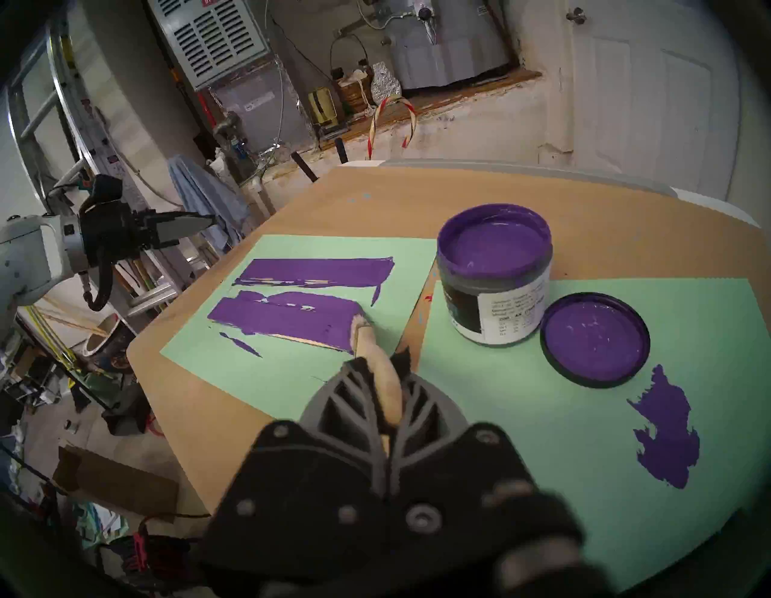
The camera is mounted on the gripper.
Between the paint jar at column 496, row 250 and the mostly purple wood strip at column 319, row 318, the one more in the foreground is the paint jar.
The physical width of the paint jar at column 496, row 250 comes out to 6.4 cm.
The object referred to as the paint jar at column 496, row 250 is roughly 9.9 cm long.
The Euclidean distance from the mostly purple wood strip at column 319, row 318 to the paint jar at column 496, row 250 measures 17.3 cm.
